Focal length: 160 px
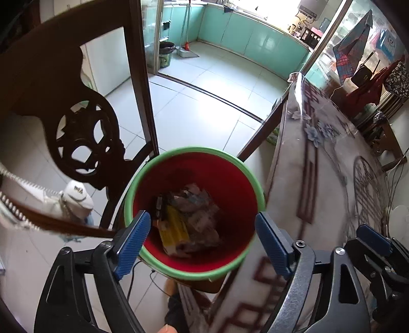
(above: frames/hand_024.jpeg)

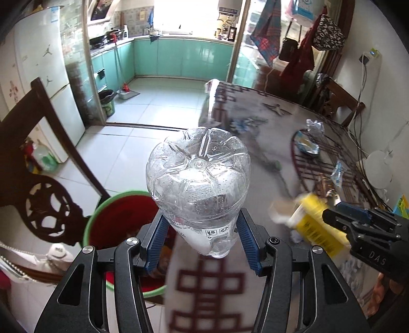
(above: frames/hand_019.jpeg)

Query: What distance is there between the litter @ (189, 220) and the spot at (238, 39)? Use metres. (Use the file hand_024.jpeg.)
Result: 2.586 m.
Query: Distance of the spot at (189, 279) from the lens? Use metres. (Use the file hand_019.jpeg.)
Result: 0.187 m.
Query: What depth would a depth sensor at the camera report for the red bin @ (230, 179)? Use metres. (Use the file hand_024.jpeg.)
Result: 0.329 m.
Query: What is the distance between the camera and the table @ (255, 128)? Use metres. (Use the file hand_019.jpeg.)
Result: 0.419 m.
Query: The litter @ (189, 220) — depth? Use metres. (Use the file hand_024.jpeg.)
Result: 0.388 m.
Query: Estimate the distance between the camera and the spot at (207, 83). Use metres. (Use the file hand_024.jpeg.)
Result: 1.444 m.
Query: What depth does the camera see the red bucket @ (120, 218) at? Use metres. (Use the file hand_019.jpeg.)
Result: 0.372 m.
